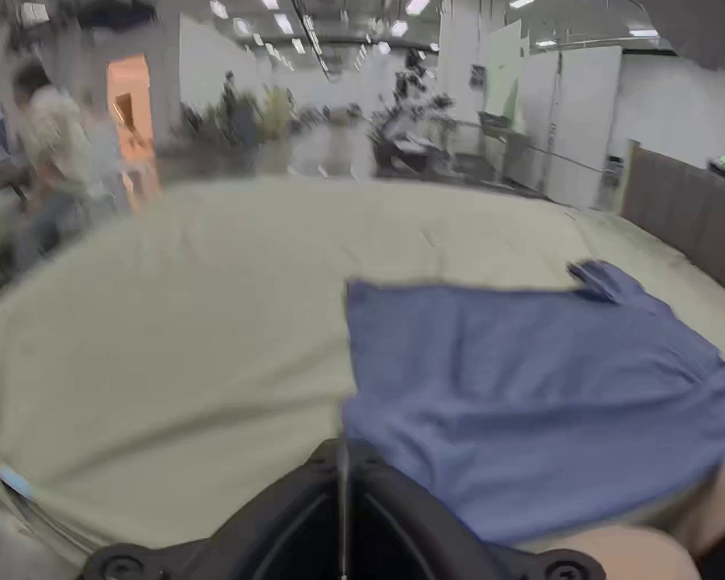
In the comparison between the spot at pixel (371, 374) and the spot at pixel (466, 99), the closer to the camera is the spot at pixel (371, 374).
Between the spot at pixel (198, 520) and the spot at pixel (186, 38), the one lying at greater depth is the spot at pixel (186, 38).
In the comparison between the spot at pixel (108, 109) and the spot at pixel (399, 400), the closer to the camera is the spot at pixel (399, 400).
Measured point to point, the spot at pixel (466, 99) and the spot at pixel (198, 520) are 21.9 ft apart.
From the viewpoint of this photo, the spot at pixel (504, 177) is 13.9 ft away.
